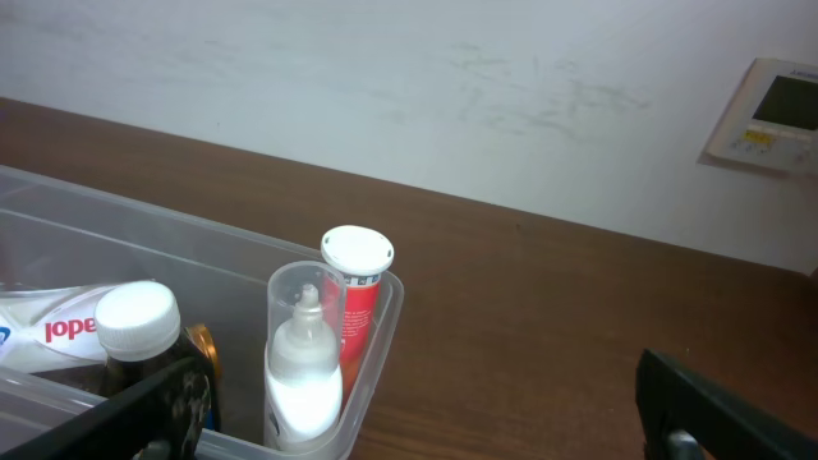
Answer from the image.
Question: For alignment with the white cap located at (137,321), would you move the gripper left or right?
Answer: Left.

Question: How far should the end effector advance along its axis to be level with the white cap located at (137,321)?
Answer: Around 6.6 centimetres.

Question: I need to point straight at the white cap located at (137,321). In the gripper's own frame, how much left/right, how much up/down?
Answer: Left: 11.1 centimetres, down: 3.4 centimetres.

